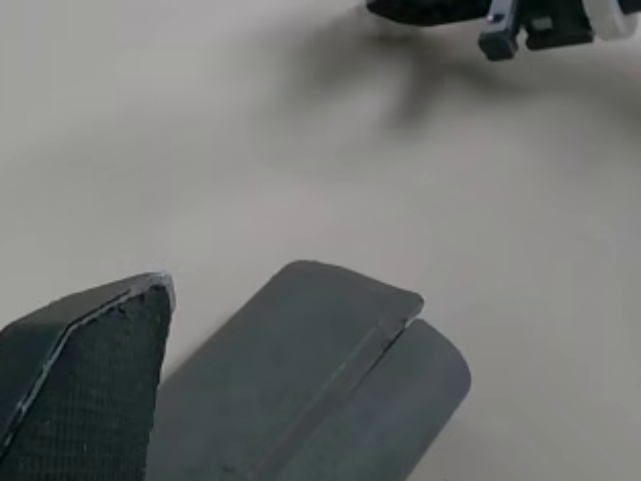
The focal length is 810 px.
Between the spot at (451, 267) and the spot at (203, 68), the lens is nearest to the spot at (451, 267).
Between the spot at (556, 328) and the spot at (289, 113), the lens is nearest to the spot at (556, 328).
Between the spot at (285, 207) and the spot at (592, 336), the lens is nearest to the spot at (592, 336).
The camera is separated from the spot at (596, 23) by 11.9 in.
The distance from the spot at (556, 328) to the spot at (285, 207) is 4.0 in.
